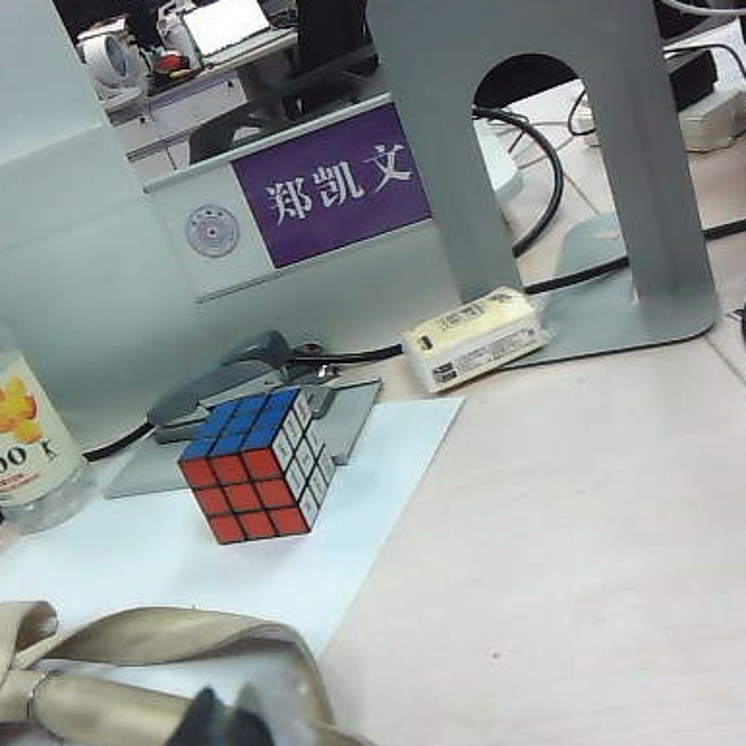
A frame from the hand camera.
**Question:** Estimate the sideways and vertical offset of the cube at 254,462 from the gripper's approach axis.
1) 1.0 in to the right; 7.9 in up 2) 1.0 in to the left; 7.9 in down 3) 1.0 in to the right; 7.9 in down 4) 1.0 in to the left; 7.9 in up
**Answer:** 2

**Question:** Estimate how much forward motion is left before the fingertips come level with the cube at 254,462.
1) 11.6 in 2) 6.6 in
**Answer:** 1

